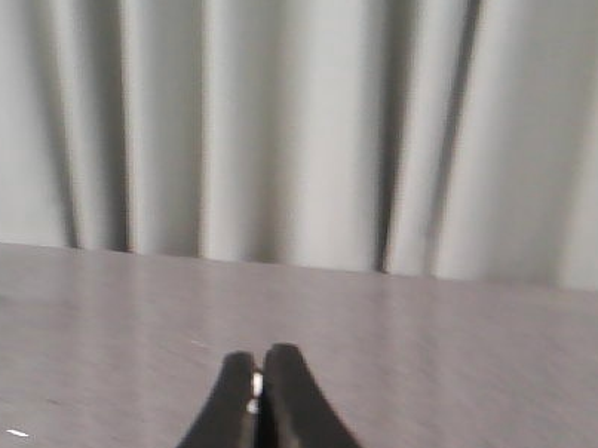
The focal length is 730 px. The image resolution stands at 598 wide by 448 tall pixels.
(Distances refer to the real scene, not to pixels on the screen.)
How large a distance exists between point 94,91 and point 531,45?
43.8cm

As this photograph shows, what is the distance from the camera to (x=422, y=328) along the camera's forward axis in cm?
60.4

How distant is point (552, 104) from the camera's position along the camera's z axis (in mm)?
673

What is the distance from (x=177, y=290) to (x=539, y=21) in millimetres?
402

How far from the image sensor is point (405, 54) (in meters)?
0.679

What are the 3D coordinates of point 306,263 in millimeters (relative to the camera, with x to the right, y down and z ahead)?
(7, 40, 754)

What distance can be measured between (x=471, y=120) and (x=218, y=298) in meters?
0.279

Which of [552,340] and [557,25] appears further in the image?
[557,25]

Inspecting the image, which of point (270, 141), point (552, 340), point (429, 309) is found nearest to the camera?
point (552, 340)

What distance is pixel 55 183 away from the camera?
31.93 inches

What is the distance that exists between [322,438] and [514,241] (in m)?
0.657

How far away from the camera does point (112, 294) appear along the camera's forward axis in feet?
2.216

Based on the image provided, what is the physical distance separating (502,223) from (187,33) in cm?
36.1

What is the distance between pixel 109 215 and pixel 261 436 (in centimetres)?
76.2

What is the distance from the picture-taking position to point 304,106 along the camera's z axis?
70.1 centimetres

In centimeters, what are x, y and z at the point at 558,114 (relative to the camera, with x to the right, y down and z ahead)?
(23.4, -9.9, 67.7)

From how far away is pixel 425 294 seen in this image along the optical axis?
67.4cm

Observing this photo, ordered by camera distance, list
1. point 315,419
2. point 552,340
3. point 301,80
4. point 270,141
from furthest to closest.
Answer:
point 270,141, point 301,80, point 552,340, point 315,419

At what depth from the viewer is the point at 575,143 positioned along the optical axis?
26.99 inches

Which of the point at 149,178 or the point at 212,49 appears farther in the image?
the point at 149,178

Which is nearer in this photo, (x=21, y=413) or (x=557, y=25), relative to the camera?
(x=21, y=413)

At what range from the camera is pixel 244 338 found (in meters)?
0.587

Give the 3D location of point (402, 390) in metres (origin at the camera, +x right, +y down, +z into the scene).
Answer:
(0.070, 0.114, 0.507)
